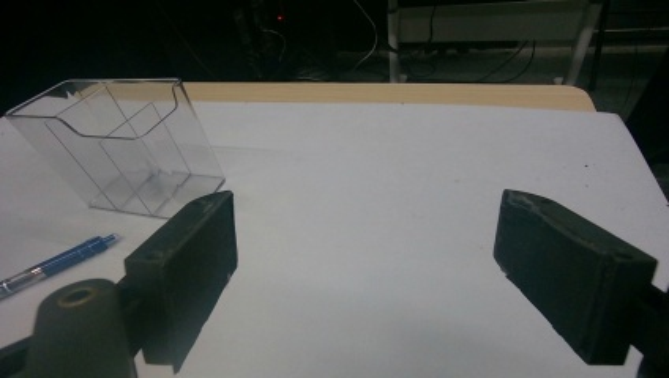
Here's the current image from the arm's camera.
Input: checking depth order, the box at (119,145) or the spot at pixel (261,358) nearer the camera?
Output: spot at pixel (261,358)
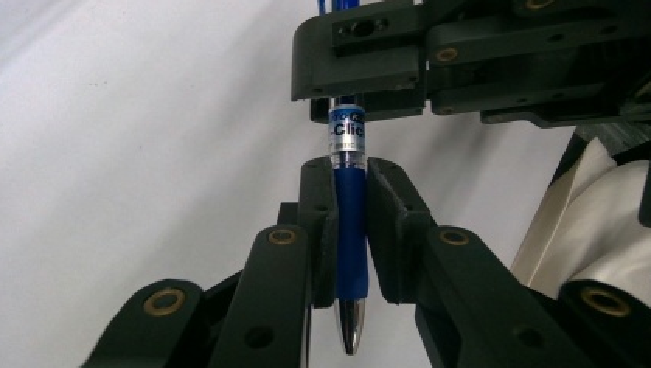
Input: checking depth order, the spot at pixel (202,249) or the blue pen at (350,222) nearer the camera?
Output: blue pen at (350,222)
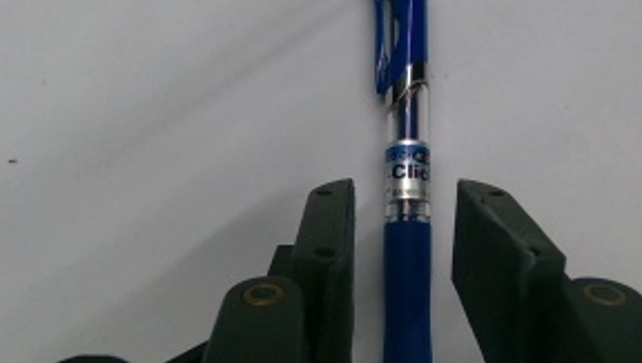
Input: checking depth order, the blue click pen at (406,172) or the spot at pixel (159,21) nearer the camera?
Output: blue click pen at (406,172)
